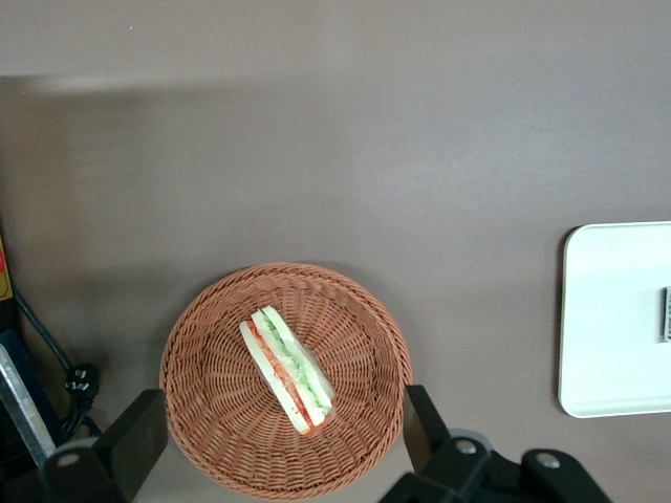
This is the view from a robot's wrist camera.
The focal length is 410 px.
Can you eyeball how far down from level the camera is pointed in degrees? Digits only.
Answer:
83
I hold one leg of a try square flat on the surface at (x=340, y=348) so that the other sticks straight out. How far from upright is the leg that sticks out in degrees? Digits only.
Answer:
5
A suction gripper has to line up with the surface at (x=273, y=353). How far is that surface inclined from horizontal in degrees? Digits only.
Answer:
41
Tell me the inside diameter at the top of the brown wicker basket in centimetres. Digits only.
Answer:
27.1
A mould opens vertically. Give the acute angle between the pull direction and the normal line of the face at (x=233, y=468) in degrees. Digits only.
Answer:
60
